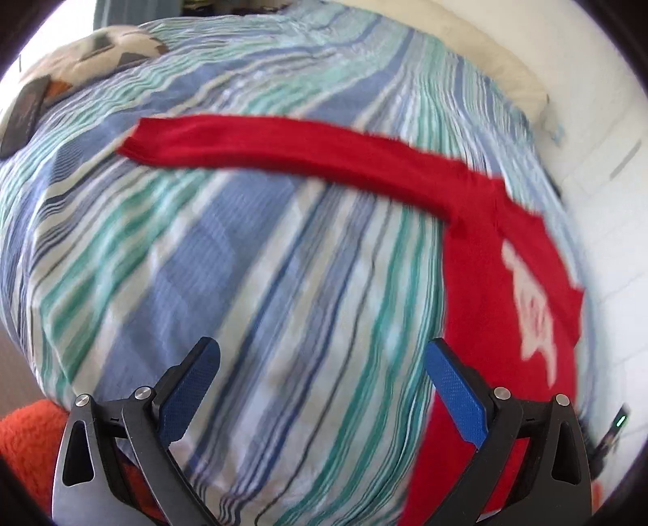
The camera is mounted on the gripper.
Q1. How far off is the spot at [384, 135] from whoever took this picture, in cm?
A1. about 26.4 centimetres

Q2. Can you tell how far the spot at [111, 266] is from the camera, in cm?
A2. about 11.5 centimetres

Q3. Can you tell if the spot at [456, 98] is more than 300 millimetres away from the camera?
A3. yes

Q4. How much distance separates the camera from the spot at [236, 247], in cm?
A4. about 15.1 centimetres

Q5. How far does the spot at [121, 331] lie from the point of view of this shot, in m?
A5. about 0.103 metres

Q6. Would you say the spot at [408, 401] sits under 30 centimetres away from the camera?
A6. yes

